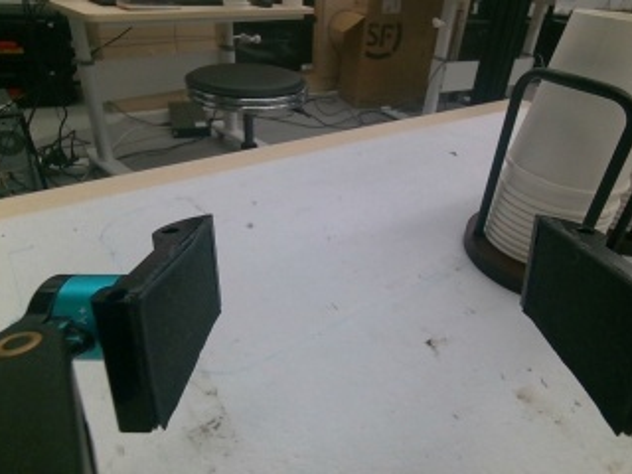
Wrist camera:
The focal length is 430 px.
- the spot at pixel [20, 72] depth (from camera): 2.204 m.
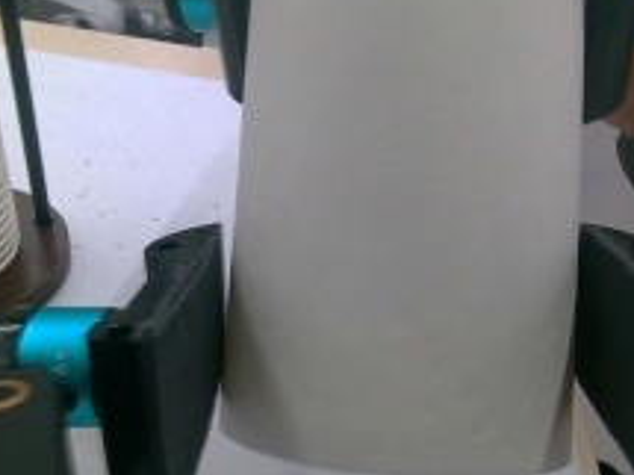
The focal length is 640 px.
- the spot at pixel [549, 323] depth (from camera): 0.091 m.
